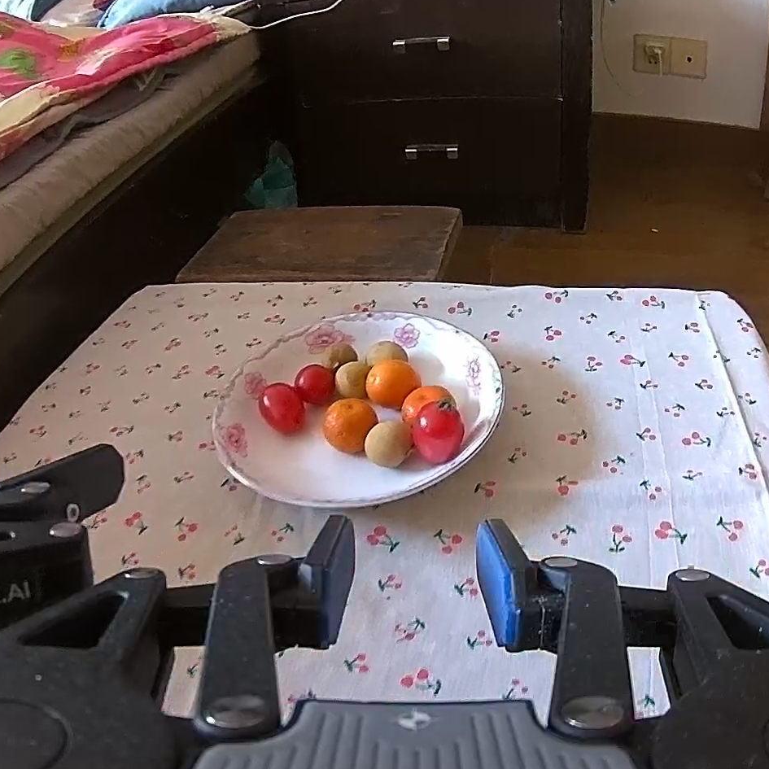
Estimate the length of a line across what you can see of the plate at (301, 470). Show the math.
Real size ≈ 18.3 cm
Edges: (214, 442), (501, 378)
Apparent size = √((501 - 214)² + (442 - 378)²) = 294 px
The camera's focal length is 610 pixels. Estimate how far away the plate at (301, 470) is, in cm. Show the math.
Depth = focal length · real size / apparent size = 610 · 18.3 / 294 = 38.0 cm
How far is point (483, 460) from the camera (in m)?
0.369
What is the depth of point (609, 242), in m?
1.046
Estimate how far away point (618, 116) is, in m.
1.235
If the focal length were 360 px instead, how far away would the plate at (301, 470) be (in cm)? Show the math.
Depth = focal length · real size / apparent size = 360 · 18.3 / 294 = 22.4 cm
